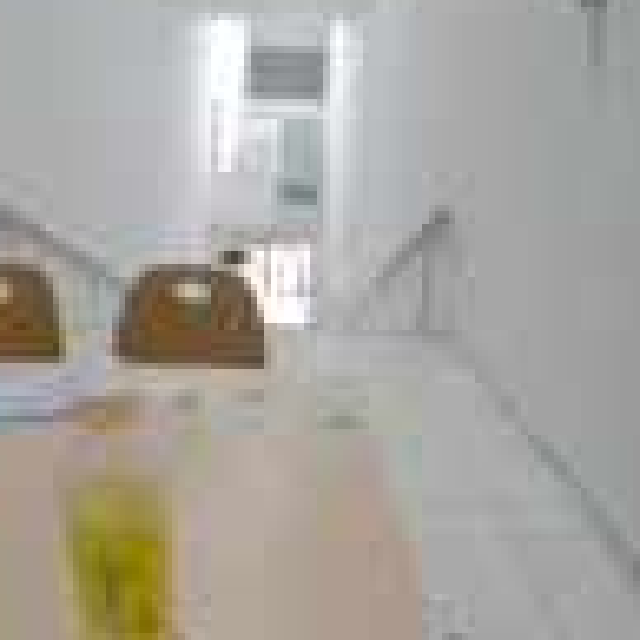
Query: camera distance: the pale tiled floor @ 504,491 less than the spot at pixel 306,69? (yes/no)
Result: yes
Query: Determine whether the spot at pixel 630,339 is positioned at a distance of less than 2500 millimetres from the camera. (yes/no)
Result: yes
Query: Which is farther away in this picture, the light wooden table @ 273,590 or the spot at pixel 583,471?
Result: the spot at pixel 583,471
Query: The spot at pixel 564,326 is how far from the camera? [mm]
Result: roughly 2097 millimetres
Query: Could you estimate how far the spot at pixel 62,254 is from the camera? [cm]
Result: roughly 400.0 centimetres
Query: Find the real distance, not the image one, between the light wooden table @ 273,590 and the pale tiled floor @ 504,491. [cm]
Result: roughly 180.1 centimetres
